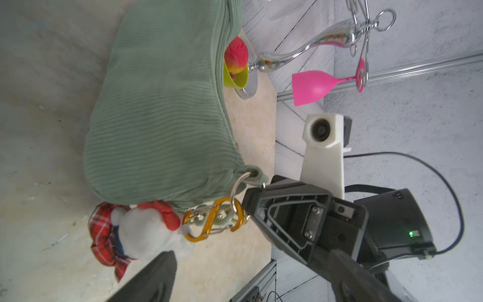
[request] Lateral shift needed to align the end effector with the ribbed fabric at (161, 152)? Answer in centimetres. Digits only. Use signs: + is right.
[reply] -6.8
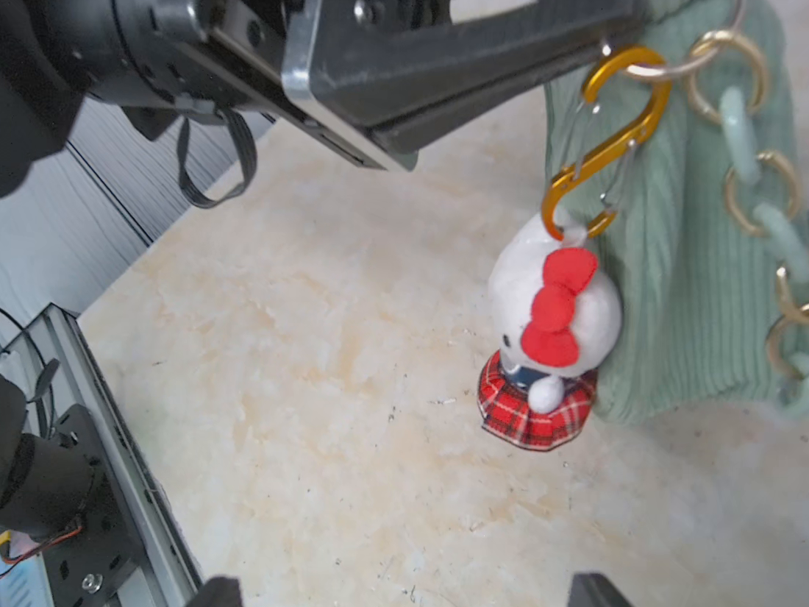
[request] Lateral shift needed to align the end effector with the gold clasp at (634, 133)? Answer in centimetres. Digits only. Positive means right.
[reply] 5.9
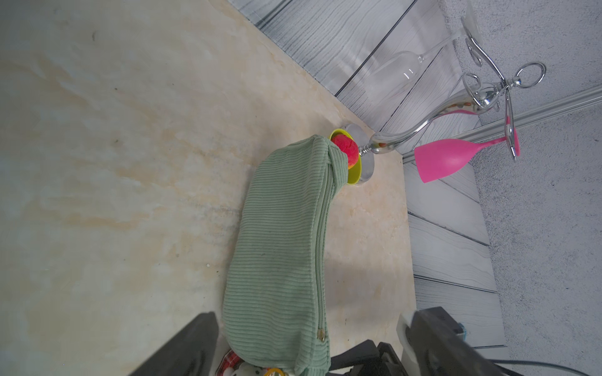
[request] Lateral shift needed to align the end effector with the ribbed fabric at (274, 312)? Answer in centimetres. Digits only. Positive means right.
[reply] -3.6
